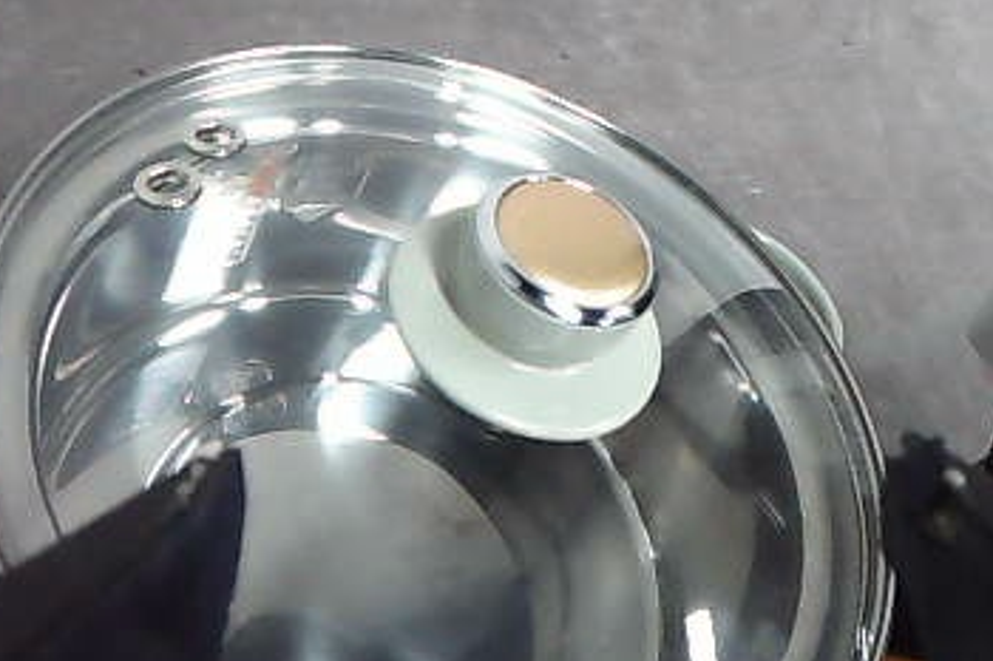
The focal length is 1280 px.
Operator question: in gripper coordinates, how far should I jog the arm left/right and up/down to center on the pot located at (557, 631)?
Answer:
left by 4 millimeters; down by 187 millimeters
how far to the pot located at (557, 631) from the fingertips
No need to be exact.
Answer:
about 285 millimeters
